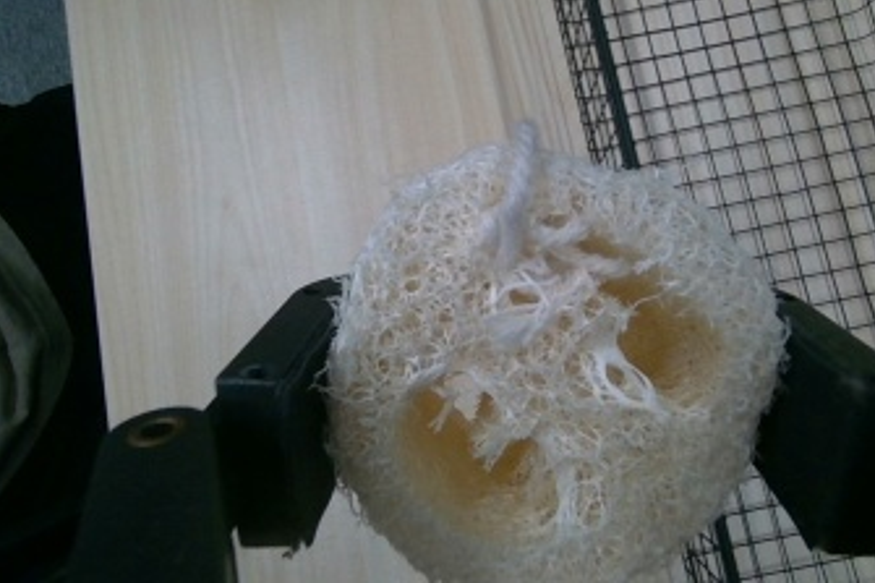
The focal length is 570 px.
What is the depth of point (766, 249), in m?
0.256
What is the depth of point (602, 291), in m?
0.061
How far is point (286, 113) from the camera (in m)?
0.278
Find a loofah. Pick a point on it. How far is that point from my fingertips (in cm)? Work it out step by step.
Where the fingertips would meet: pixel (527, 302), depth: about 11.2 cm
Loofah: pixel (557, 343), depth: about 6.1 cm
Ahead = object depth - fingertip depth = 6.1 - 11.2 = -5.1 cm
Right of the fingertips: about -0.1 cm
Down from the fingertips: about 0.1 cm
Total distance = sqrt(ahead^2 + right^2 + down^2) = sqrt((-5.1)^2 + (-0.1)^2 + 0.1^2) = 5.1 cm
